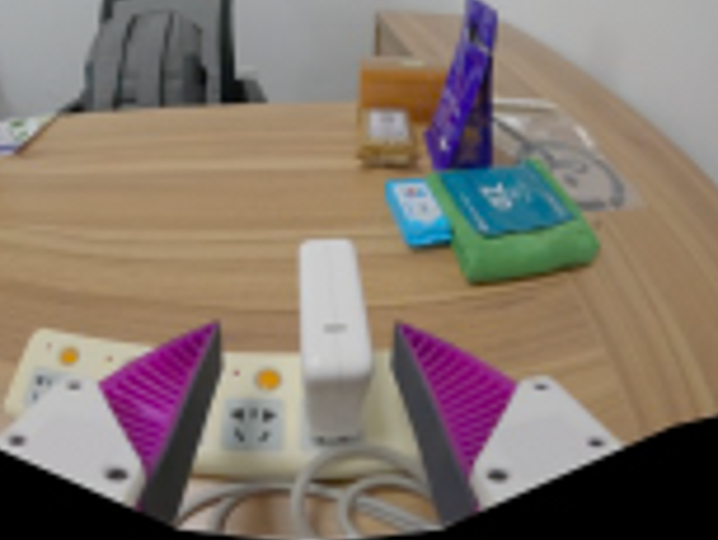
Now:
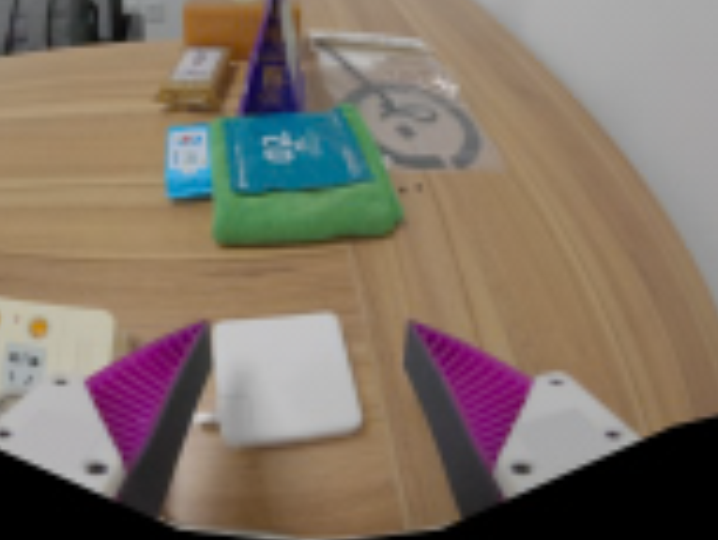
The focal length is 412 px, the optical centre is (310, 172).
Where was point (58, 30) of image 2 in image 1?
[171, 91]
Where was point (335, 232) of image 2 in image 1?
[558, 264]
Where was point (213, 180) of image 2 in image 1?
[454, 227]
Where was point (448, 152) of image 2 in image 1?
[605, 195]
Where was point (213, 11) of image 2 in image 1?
[390, 74]
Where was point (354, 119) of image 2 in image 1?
[544, 171]
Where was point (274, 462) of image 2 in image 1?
hidden
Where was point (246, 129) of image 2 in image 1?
[463, 181]
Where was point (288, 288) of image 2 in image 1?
[536, 314]
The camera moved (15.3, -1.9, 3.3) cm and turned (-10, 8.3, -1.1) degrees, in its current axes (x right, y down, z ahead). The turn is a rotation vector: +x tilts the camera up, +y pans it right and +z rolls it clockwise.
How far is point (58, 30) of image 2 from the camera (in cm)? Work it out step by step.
Match in image 1: (171, 91)
Lens distortion: too large to triangulate
Depth by eye ≈ 83.9 cm
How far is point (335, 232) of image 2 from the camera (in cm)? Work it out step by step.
Match in image 1: (558, 264)
Lens distortion: too large to triangulate
Depth by eye ≈ 31.7 cm
